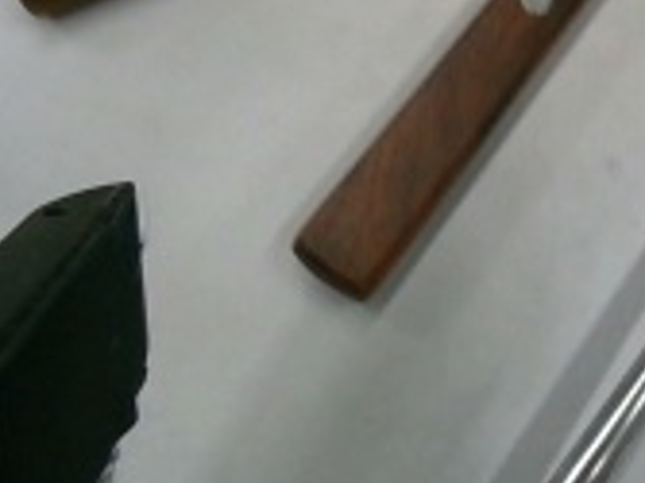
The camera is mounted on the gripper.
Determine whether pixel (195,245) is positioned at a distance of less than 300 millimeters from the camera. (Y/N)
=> Y
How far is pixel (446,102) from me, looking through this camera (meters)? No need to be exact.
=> 0.14 meters
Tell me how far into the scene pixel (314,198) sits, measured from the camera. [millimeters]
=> 152 millimeters
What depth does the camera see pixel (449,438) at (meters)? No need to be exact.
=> 0.14 meters
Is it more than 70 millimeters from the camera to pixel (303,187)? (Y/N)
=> Y
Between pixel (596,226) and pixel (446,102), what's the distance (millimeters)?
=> 35 millimeters
